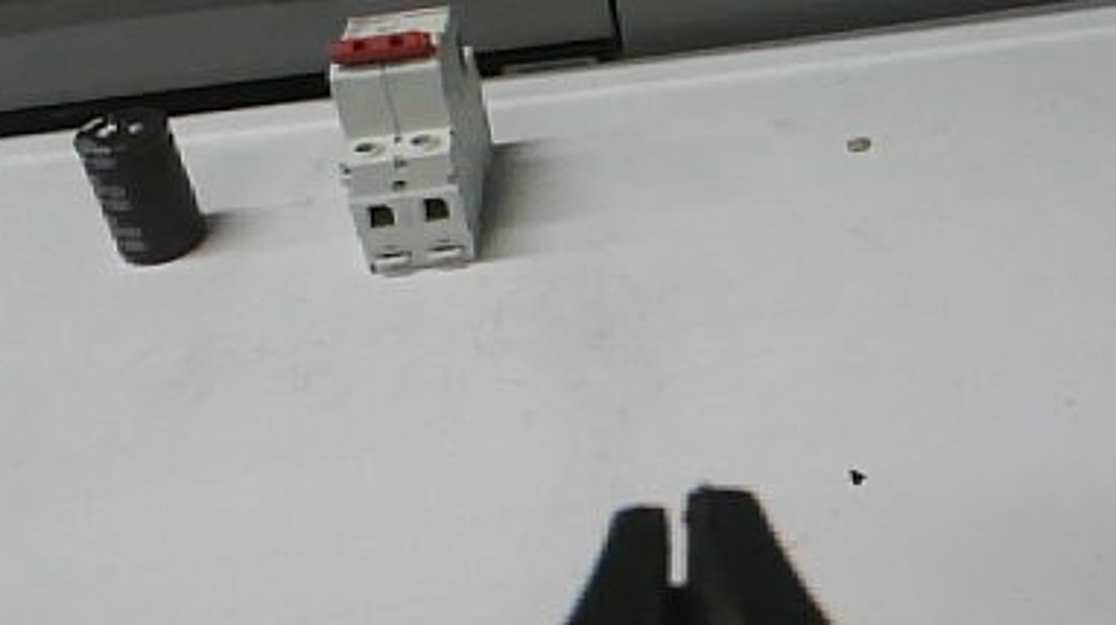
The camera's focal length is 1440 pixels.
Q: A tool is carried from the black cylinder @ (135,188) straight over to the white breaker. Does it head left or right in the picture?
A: right
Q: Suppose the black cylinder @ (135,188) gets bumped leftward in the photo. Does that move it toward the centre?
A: no
